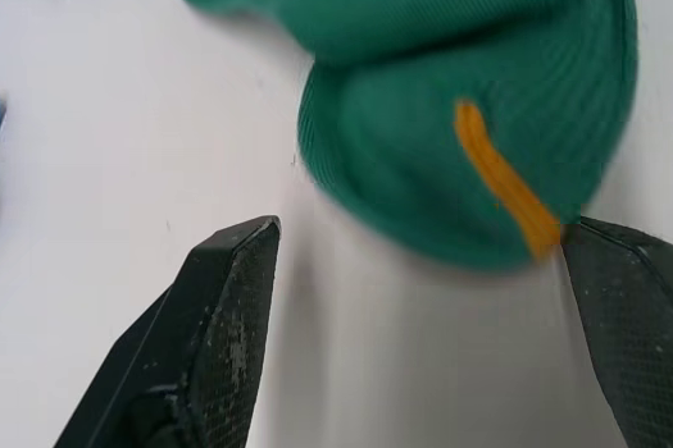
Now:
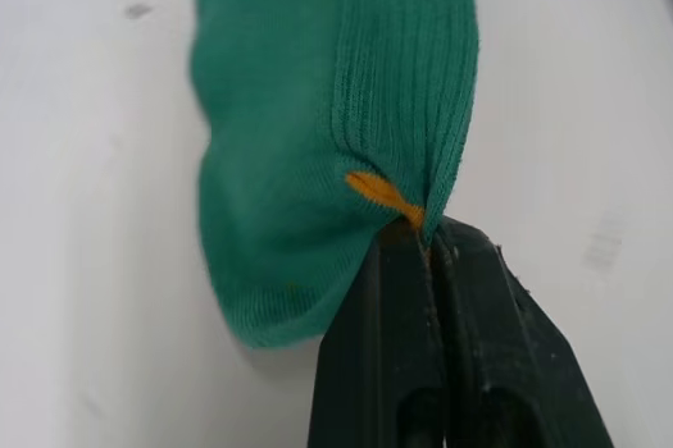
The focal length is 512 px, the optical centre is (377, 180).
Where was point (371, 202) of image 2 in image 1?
moved
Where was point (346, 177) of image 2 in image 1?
moved
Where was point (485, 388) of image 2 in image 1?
on the gripper
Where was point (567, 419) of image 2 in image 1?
on the gripper
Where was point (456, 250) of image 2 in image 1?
on the gripper
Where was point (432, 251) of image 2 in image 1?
on the gripper
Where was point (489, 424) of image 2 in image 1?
on the gripper
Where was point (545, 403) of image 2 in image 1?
on the gripper
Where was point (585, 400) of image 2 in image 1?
on the gripper
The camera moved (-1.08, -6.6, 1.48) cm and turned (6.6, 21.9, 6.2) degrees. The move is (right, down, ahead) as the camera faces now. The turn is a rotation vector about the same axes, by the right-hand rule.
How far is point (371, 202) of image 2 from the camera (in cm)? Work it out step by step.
Same point in image 1: it moved, so can't triangulate
Depth by eye ≈ 9.7 cm
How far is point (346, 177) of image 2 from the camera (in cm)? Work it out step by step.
Same point in image 1: it moved, so can't triangulate
Depth by eye ≈ 10.0 cm
